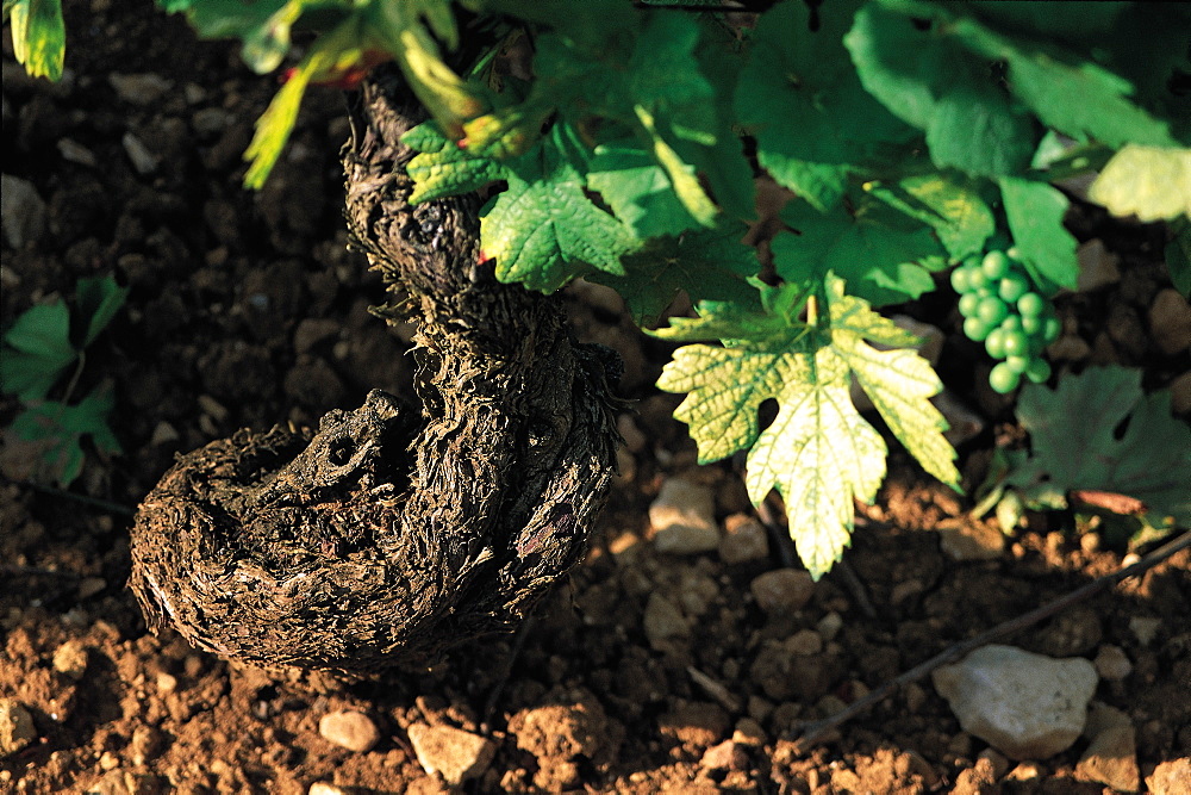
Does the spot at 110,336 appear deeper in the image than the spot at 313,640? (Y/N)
Y

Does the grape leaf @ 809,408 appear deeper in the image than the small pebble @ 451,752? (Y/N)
N

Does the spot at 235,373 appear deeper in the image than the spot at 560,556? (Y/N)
Y

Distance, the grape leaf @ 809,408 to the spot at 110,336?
Roughly 431 mm in a straight line.

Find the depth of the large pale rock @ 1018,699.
798 mm from the camera.

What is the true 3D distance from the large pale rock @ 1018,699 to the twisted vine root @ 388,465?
approx 334 mm

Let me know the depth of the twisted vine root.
Estimated at 702 mm.

